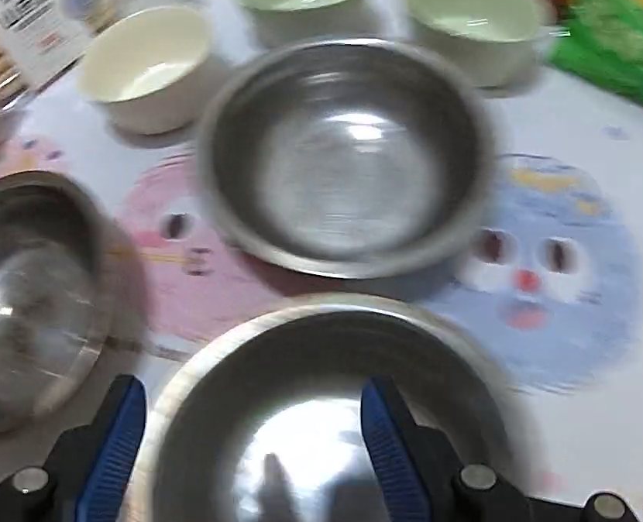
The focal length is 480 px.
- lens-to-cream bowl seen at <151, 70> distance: 37.1 centimetres
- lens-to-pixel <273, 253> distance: 23.4 centimetres
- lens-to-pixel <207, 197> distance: 25.4 centimetres
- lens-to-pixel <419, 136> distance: 31.3 centimetres
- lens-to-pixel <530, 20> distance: 31.9 centimetres
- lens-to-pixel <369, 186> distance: 30.9 centimetres
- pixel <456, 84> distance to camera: 28.0 centimetres
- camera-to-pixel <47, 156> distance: 34.8 centimetres
